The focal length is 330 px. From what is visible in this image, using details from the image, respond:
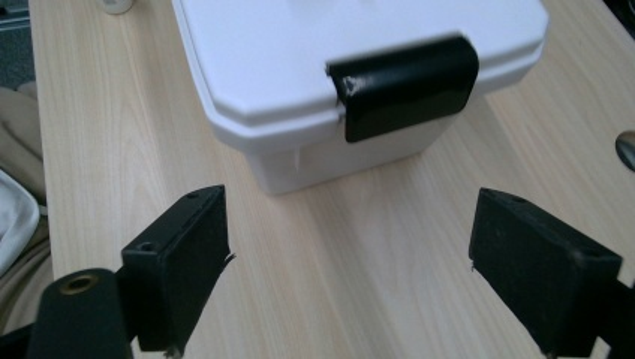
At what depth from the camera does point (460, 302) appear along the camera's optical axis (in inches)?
10.00

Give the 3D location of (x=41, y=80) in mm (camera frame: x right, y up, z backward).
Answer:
(-245, 88, -287)

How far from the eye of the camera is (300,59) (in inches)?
5.59

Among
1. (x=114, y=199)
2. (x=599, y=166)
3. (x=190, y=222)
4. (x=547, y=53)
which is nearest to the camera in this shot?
(x=190, y=222)

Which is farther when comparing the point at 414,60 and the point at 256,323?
the point at 256,323

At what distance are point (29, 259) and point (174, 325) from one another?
0.368 m

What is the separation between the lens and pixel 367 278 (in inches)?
10.02

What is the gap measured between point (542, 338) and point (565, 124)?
1.070ft

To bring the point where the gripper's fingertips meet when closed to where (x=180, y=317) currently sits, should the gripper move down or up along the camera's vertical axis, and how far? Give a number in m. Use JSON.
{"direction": "down", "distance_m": 0.023}

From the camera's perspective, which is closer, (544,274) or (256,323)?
(544,274)

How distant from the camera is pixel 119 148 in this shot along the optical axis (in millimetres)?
272

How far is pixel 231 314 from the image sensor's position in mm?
238

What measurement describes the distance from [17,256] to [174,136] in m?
0.209

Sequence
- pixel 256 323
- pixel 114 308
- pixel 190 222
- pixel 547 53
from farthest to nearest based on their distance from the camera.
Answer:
pixel 547 53 > pixel 256 323 > pixel 190 222 > pixel 114 308

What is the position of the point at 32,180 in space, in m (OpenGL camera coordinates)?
(-0.309, -0.001, -0.350)

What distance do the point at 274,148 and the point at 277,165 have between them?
0.054 meters

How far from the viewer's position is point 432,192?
0.282 metres

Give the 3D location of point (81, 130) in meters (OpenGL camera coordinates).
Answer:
(-0.200, 0.041, -0.275)

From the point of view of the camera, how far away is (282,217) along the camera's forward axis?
0.265m

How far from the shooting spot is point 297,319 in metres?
0.241

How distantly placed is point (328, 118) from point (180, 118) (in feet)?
0.622

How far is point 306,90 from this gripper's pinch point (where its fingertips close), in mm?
52

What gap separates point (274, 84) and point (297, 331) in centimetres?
18.2

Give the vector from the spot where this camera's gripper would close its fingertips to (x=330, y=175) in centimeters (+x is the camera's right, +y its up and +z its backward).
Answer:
(0.2, 0.9, -15.2)

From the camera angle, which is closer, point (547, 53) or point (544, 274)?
point (544, 274)

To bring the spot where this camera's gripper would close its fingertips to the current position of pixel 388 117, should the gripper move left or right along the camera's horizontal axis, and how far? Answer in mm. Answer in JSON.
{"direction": "right", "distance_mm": 24}

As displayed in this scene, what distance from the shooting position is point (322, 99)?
0.452 feet
